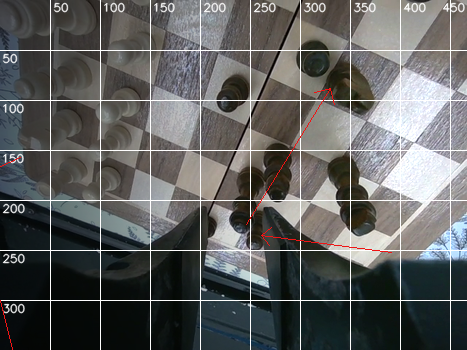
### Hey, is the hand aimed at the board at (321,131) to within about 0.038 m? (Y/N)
N.

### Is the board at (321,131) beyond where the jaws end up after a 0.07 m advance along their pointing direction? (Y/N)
N.

